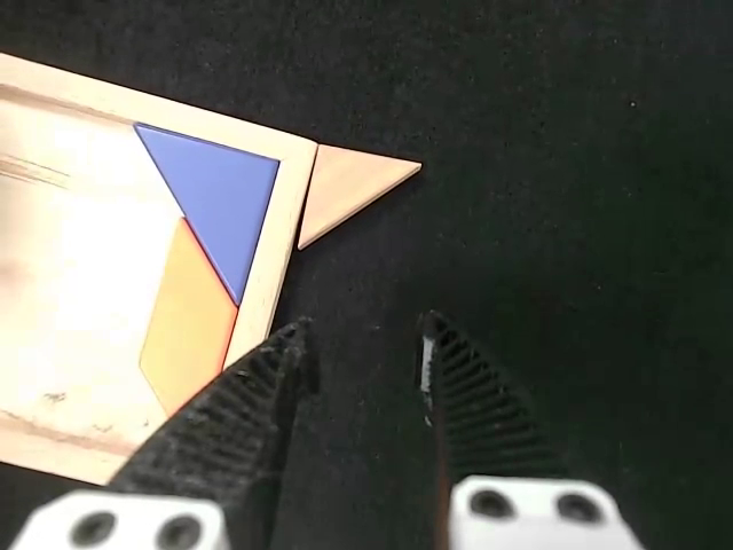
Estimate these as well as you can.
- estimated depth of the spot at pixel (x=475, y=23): 0.184m.
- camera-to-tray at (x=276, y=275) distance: 0.167m.
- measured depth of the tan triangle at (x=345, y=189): 0.171m.
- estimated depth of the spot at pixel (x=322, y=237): 0.176m.
